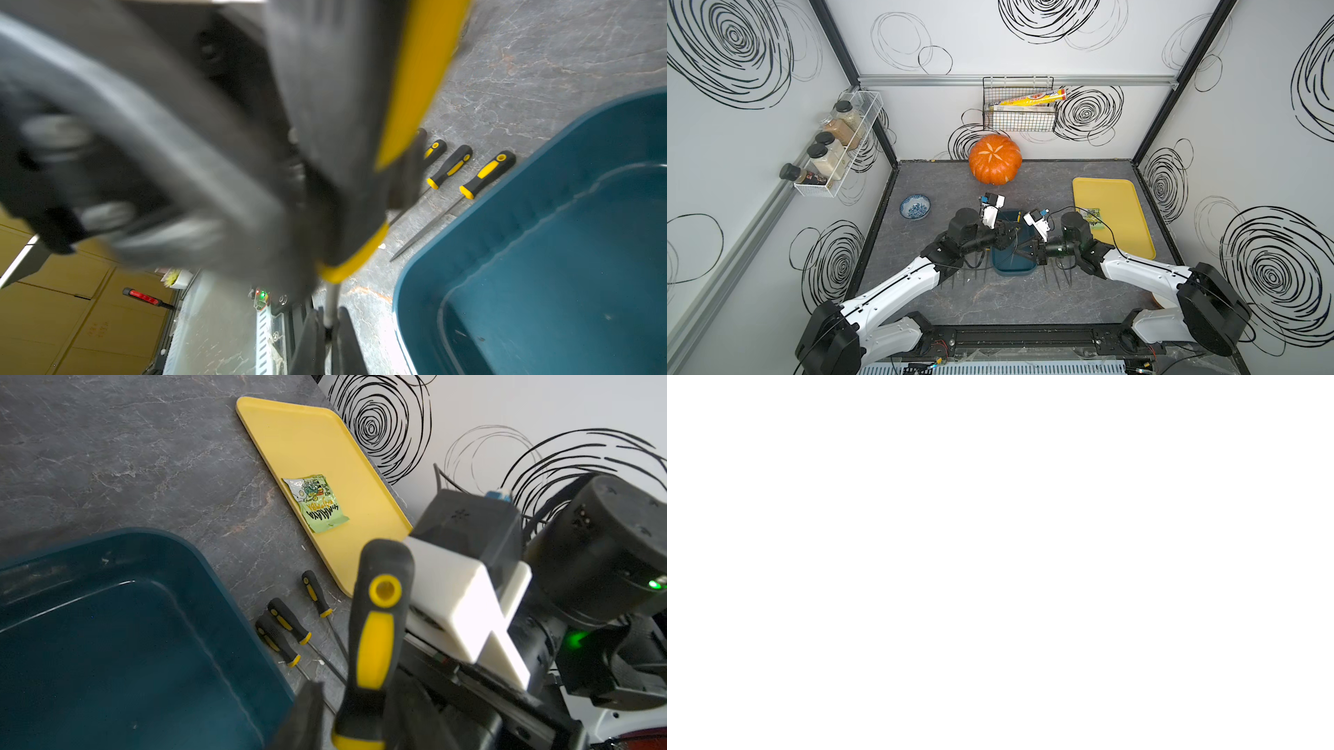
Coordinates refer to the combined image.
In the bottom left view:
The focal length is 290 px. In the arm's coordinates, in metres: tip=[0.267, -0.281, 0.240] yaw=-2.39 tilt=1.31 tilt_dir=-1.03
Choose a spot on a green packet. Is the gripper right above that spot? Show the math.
Green packet: at (318, 501)
Spot straight below the gripper: (359, 690)
Error right in the image ≈ 0.084 m, after correcting for the viewing angle (in raw pixels, the point is left of the landing spot)
Error up in the image ≈ 0.340 m
Image right, in the arm's axes = (cos(yaw), sin(yaw)) = (cos(-2.39), sin(-2.39)) = (-0.731, -0.683)
Image up, in the arm's axes = (-sin(yaw), cos(yaw)) = (0.683, -0.731)
Move = error right · image right + error up · image up = 0.084 · (-0.731, -0.683) + 0.340 · (0.683, -0.731) = (0.171, -0.306) m
Target = tip + move = (0.267, -0.281) + (0.171, -0.306) = (0.438, -0.587) m
Distance to move = √(0.171² + (-0.306)²) = 0.351 m
Lined up (within 0.02 m)? 0.351 ≥ 0.02, so no
